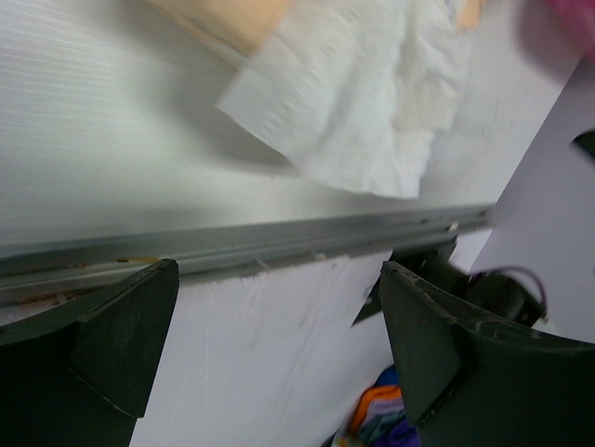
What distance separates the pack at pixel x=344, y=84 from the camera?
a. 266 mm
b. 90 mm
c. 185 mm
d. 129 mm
d
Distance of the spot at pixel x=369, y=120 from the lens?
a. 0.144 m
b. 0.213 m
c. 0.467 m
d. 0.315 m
a
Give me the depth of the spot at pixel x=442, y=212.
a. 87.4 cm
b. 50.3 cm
b
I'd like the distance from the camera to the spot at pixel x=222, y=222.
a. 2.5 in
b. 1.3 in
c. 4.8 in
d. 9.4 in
d
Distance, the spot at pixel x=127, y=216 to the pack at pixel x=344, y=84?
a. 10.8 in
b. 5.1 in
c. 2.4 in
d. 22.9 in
b
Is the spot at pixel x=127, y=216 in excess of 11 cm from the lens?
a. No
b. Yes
b
